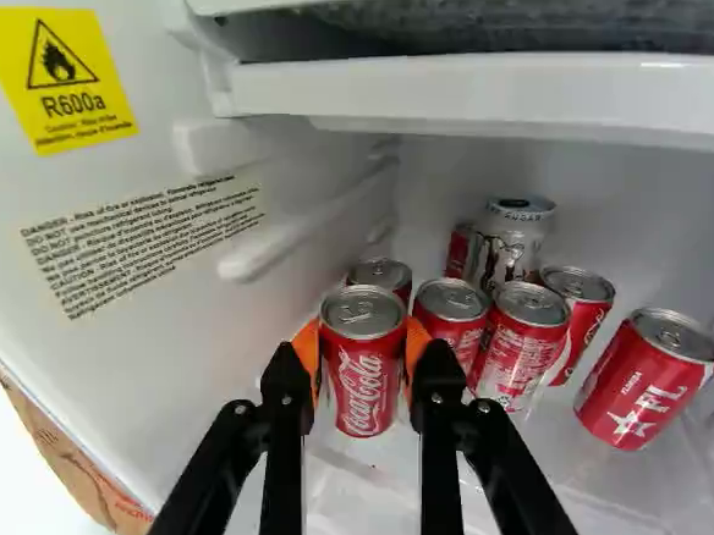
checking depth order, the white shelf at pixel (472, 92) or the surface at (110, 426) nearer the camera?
The white shelf at pixel (472, 92)
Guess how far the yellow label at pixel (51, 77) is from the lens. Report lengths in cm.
7.7 centimeters
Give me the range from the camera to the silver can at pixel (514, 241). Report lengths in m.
0.244 meters
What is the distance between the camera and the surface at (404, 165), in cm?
36.3 centimeters
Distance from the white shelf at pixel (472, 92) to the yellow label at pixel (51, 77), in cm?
11.4 centimeters
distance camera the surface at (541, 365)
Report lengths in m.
0.216 meters
